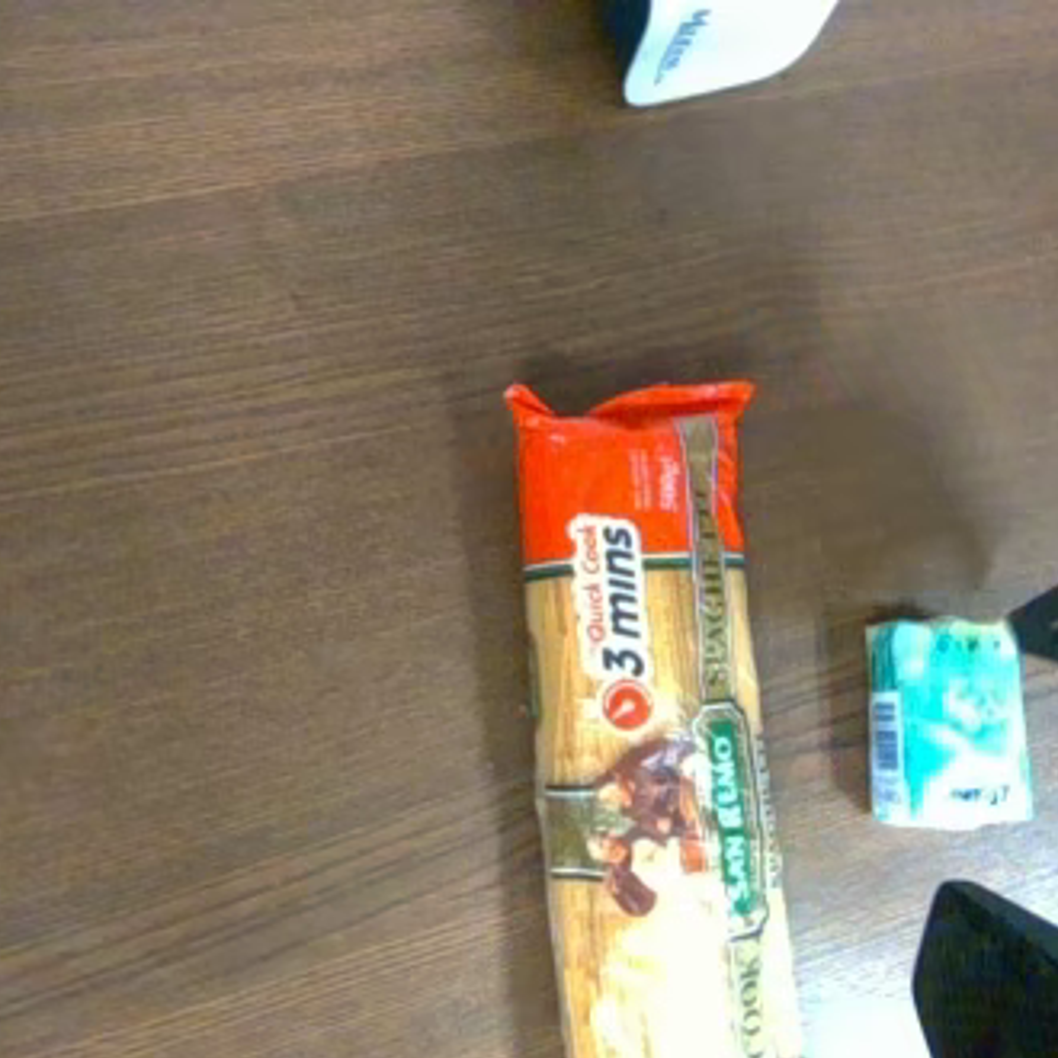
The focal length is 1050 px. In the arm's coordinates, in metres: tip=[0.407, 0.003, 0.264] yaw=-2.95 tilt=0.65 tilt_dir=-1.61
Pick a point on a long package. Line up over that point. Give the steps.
Long package: at (655, 803)
Spot straight below the gripper: (272, 812)
Offset right in the picture ≈ 0.126 m
Offset up in the picture ≈ 0.005 m
Picture right, in the arm's axes = (cos(yaw), sin(yaw)) = (cos(-2.95), sin(-2.95)) = (-0.982, -0.190)
Picture up, in the arm's axes = (-sin(yaw), cos(yaw)) = (0.190, -0.982)
Move = offset right * picture right + offset up * picture up = 0.126 * (-0.982, -0.190) + 0.005 * (0.190, -0.982) = (-0.123, -0.029) m
Goal = tip + move = (0.407, 0.003) + (-0.123, -0.029) = (0.284, -0.026) m
Length of the move = sqrt((-0.123)^2 + (-0.029)^2) = 0.126 m
Lined up already (within 0.02 m)? 0.126 >= 0.02, so no
